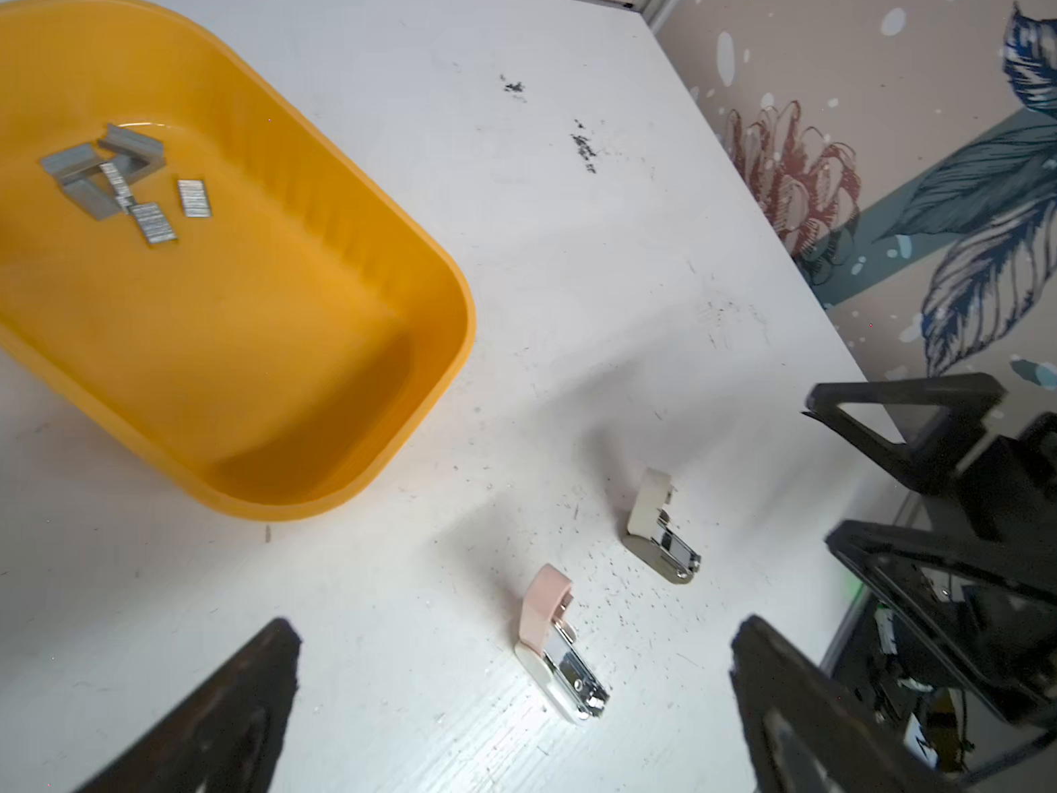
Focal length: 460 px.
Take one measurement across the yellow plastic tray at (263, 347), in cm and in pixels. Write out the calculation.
True span ≈ 17.2 cm
Edge pixels: (33, 371), (261, 79)
Span in pixels = √((261 − 33)² + (371 − 79)²) = 370 px
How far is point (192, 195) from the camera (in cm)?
26.4
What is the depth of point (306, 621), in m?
0.223
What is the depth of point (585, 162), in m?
0.473
